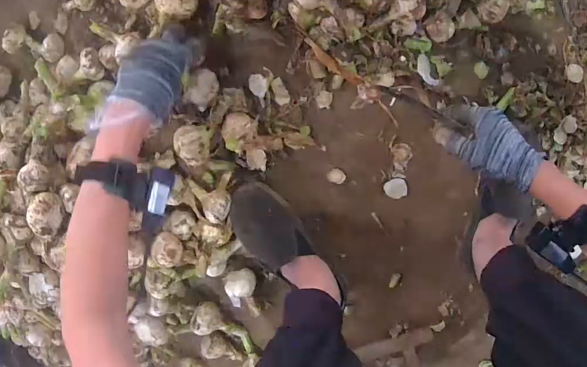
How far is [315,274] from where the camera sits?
49.6 centimetres

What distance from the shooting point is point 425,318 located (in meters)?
0.594

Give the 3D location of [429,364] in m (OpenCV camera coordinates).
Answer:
(0.262, 0.365, 0.609)

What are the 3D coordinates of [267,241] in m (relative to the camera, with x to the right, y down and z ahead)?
(-0.036, 0.083, 0.506)

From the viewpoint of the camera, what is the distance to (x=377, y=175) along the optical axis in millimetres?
503

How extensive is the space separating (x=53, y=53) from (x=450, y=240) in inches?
28.08

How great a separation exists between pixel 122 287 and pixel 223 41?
0.336 m

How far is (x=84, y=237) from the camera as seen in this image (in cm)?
27.6

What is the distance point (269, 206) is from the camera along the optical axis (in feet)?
1.662

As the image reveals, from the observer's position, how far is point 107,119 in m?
0.327

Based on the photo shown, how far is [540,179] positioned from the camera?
0.308 metres

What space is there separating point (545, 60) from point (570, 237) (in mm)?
252

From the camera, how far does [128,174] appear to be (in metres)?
0.333

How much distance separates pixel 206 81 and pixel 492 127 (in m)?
0.360

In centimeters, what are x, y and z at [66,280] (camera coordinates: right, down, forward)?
(-19.9, 9.1, 26.3)

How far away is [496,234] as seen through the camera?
1.385 feet

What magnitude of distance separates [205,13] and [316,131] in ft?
0.744
